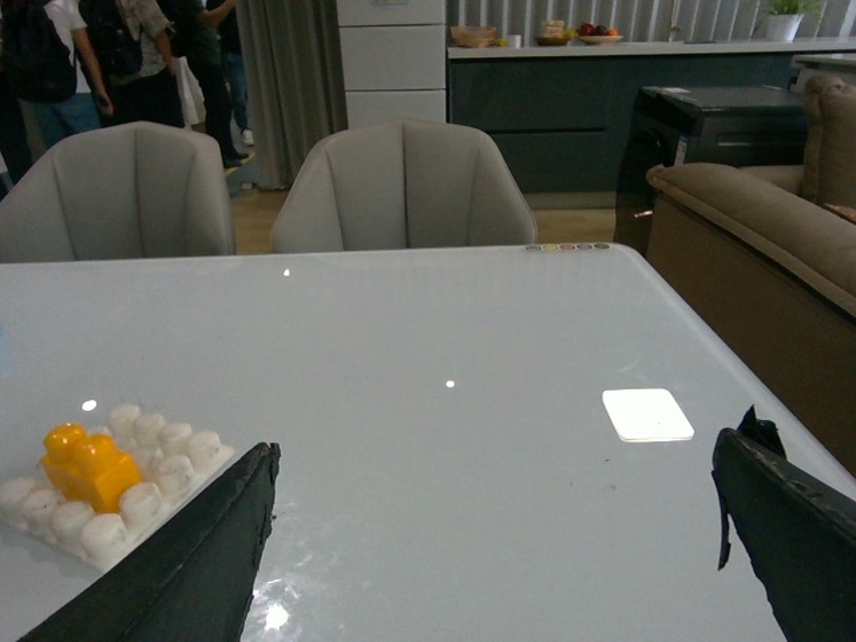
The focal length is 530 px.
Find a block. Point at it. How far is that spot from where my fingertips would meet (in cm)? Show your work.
Where the fingertips would meet: at (470, 447), depth ≈ 10.0 cm
Block: at (90, 466), depth ≈ 38.1 cm
Forward = object depth - fingertip depth = 38.1 - 10.0 = 28.1 cm
Right of the fingertips ≈ -25.2 cm
Down from the fingertips ≈ 7.8 cm
Distance = √(forward² + right² + down²) = √(28.1² + (-25.2)² + 7.8²) = 38.5 cm
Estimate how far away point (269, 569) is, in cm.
37.1
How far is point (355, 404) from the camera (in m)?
0.53
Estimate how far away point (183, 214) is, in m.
0.99
